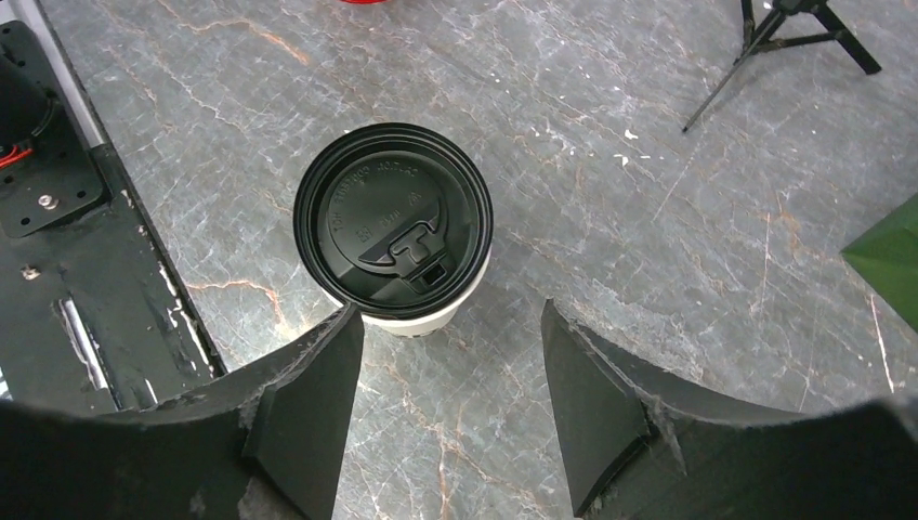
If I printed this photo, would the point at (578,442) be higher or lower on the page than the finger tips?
In the photo, the point at (578,442) appears lower than the finger tips.
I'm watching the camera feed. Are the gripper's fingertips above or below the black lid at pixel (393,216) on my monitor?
The gripper's fingertips appear below the black lid at pixel (393,216) in the photo.
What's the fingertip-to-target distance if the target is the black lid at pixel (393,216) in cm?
From the fingertips, the distance to the black lid at pixel (393,216) comes to 8.5 cm.
